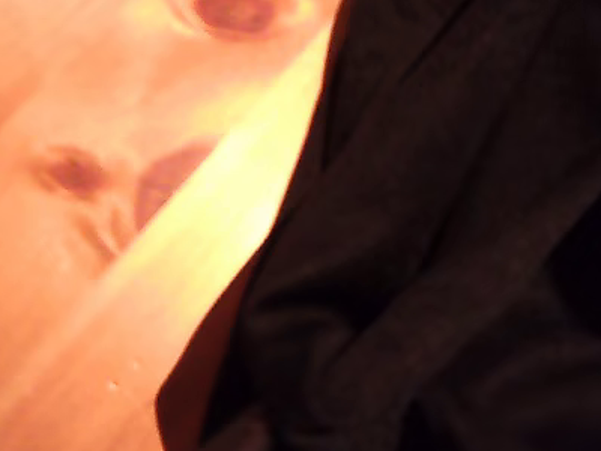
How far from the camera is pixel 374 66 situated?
207 millimetres

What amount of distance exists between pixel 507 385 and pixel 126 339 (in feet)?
0.354

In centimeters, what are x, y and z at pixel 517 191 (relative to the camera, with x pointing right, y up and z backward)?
(6.2, 1.0, -19.3)

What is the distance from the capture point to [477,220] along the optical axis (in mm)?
187

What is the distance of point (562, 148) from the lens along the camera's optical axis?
0.202m

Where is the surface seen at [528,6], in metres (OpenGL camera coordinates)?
(0.064, 0.062, -0.194)

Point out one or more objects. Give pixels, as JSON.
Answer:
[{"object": "shorts", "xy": [492, 272]}]

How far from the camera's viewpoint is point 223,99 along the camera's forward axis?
207 mm

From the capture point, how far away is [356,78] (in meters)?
0.205

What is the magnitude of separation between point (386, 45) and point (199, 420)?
0.402ft

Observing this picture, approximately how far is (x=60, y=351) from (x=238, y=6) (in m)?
0.114

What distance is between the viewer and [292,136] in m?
0.207

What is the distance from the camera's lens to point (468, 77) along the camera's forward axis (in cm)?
19.1

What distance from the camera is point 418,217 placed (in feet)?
0.603

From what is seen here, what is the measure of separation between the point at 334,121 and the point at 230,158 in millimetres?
33
